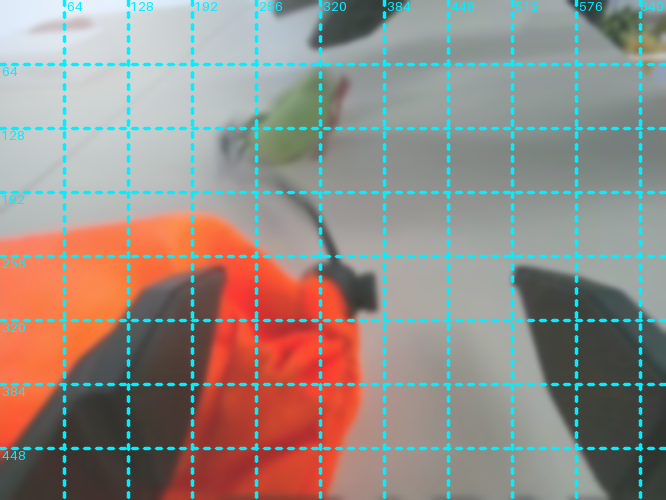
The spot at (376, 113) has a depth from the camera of 26 cm.
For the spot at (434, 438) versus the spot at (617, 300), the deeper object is the spot at (434, 438).
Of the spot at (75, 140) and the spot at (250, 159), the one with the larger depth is the spot at (75, 140).
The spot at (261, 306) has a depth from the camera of 12 cm.
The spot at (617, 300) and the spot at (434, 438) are 6 cm apart.
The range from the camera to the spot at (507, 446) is 11 cm.
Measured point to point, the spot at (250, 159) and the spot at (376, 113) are 9 cm apart.
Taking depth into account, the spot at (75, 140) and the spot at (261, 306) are 27 cm apart.
